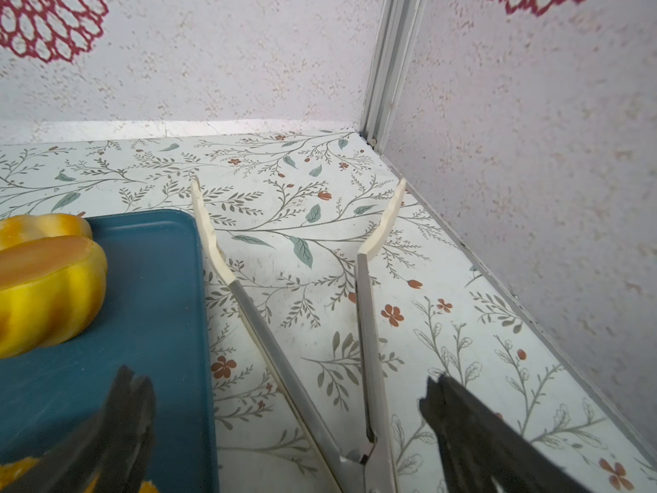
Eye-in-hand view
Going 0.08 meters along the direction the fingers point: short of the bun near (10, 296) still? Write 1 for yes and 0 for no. 0
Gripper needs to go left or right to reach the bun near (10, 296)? left
